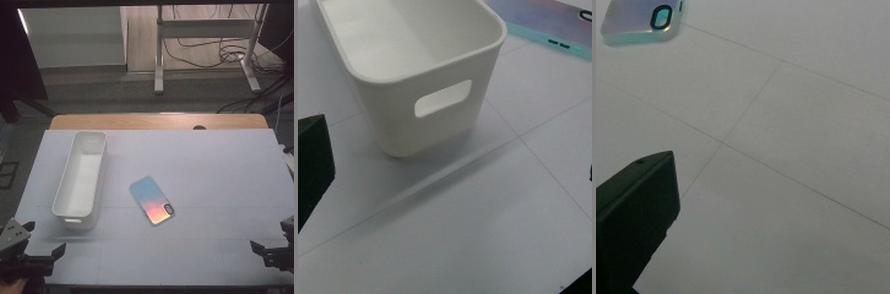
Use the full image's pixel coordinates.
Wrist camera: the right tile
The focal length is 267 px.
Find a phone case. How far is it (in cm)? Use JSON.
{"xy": [644, 22], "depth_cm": 26.0}
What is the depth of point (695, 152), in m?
0.20
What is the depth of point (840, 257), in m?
0.16
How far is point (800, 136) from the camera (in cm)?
20.3
